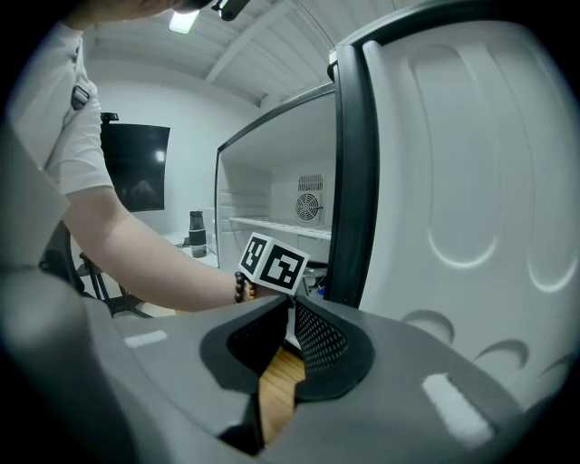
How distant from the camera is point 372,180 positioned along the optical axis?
0.249ft

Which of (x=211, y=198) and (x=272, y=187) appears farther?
(x=211, y=198)

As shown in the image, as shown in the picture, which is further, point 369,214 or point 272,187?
point 272,187

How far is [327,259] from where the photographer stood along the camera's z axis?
1.305 feet

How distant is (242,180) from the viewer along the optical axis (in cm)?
42.2

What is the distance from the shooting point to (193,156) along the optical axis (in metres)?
1.300

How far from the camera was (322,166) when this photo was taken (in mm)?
377

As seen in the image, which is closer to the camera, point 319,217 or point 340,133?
point 340,133

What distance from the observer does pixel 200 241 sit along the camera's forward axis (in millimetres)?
655

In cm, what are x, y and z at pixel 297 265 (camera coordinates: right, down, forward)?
(0.7, 5.1, 19.0)

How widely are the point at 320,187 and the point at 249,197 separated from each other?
239 millimetres

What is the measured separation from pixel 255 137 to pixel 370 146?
0.882 feet

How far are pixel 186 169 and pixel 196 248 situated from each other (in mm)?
1236

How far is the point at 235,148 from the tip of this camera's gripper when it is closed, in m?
0.365

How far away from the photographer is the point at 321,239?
40.8cm

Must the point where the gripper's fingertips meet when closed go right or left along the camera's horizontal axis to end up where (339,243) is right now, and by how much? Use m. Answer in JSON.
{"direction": "right", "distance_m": 0.042}

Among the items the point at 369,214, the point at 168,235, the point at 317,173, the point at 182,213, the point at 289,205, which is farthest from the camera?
the point at 182,213

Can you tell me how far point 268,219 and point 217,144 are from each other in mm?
1697

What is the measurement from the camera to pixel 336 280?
10.2 cm

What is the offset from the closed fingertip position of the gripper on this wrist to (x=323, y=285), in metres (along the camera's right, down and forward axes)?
(0.061, 0.048, 0.126)

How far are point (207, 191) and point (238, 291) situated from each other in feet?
5.708

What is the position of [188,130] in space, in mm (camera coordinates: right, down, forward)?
(-1237, -1159, 1175)

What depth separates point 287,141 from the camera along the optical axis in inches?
10.87

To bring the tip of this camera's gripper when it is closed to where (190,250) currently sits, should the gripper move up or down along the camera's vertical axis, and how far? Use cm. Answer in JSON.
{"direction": "down", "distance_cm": 8.4}

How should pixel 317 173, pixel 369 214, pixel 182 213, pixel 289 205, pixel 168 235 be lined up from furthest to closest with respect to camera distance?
pixel 182 213
pixel 168 235
pixel 289 205
pixel 317 173
pixel 369 214

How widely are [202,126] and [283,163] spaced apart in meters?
1.750

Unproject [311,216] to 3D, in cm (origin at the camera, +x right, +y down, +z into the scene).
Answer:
(5.6, -3.8, 40.8)
